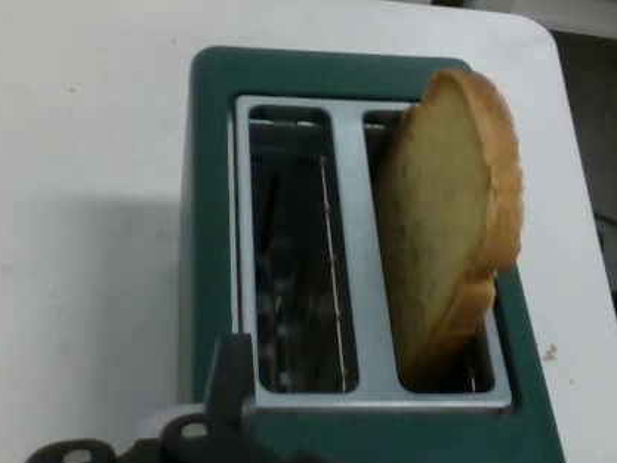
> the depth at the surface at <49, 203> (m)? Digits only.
0.542
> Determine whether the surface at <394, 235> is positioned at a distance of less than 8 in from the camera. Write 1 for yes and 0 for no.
0
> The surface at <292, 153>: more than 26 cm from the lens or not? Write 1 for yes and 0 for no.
1
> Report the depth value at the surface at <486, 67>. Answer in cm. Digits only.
67.5
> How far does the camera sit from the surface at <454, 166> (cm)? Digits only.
34.2
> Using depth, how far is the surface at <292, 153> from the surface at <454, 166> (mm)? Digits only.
92
